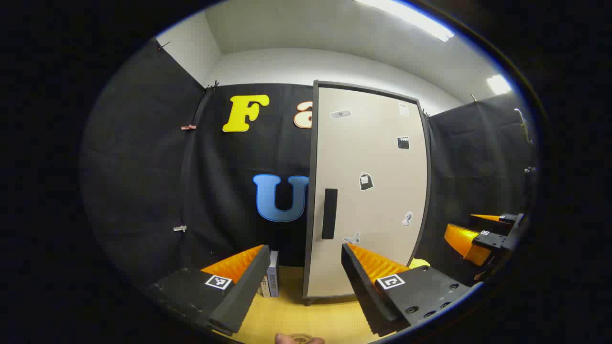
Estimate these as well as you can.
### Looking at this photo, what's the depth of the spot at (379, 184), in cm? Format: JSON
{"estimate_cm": 37.4}

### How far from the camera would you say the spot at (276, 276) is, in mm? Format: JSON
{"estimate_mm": 465}

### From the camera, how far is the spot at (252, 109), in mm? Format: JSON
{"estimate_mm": 864}

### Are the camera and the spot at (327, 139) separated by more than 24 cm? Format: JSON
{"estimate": true}

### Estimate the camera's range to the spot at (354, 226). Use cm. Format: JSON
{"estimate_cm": 37.1}

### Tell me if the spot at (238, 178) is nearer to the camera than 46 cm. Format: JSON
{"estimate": false}

